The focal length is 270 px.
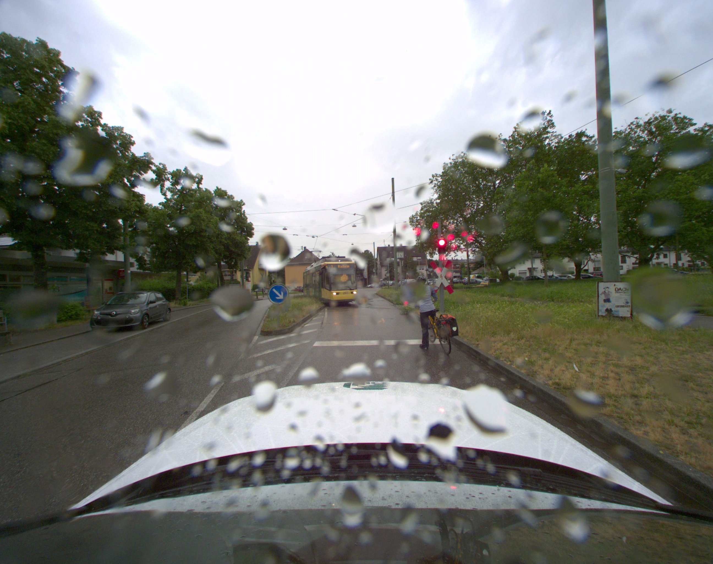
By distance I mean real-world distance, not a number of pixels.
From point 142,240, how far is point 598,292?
28464 millimetres

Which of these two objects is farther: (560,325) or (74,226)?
(74,226)

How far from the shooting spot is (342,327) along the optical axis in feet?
29.8

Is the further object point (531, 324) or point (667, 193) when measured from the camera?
point (667, 193)

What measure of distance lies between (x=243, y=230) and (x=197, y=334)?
24.6 metres

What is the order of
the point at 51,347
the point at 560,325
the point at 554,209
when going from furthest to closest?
the point at 554,209, the point at 51,347, the point at 560,325

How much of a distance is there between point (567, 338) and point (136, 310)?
47.1 feet

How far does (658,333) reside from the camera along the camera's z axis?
18.0 feet

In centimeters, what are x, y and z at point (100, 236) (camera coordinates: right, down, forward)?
(-1452, -243, 1484)

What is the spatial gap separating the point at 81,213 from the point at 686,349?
2127 centimetres

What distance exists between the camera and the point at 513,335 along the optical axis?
6157mm

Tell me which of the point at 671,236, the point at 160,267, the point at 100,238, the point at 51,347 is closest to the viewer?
the point at 51,347

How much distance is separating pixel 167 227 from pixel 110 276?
298 inches

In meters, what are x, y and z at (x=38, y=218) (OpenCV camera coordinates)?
(-15.49, -2.91, 12.79)

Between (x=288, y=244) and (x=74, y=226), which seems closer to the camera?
(x=288, y=244)

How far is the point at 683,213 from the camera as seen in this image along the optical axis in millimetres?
25482

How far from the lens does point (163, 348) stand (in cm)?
723

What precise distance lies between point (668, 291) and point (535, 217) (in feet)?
28.3

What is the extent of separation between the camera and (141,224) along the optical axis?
2094cm

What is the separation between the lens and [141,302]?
11.6 metres

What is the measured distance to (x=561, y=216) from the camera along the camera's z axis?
2066 centimetres

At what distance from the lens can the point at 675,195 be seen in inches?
845

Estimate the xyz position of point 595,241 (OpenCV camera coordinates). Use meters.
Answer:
(25.75, -4.28, 29.38)
